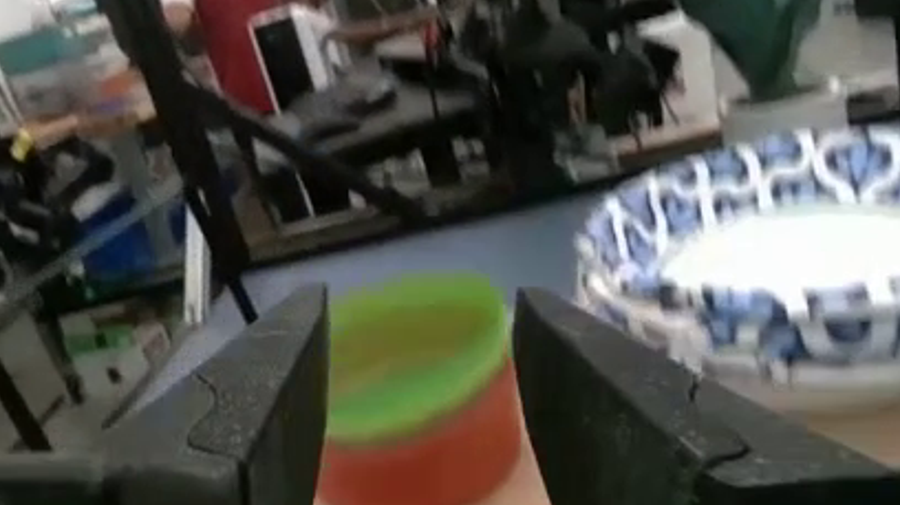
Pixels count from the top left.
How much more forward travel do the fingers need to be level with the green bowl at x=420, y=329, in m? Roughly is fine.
Roughly 0.24 metres.
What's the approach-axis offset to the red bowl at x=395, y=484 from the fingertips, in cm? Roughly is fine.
14 centimetres or so.
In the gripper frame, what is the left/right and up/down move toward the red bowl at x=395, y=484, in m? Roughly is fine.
Move the gripper 0.01 metres right and 0.16 metres down.
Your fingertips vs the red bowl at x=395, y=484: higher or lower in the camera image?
The fingertips are higher in the camera image.
